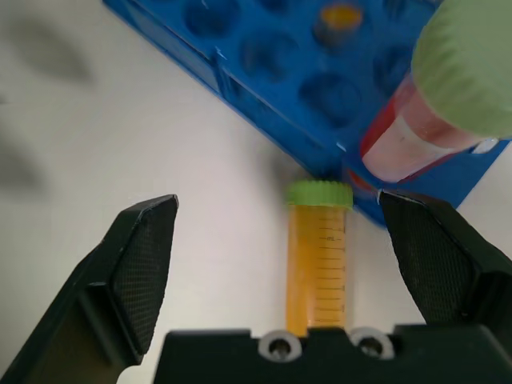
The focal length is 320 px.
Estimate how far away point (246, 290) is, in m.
0.177
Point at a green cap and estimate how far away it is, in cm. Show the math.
Pixel: (328, 194)
Edges: (288, 191), (352, 195)
Span in pixels = sqrt((352 - 288)^2 + (195 - 191)^2) = 64 px
Physical span ≈ 3.2 cm
Depth = focal length * physical span / span in pixels = 320 * 3.2 / 64 = 16.0 cm
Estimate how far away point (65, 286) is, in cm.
6.2
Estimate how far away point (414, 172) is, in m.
0.128
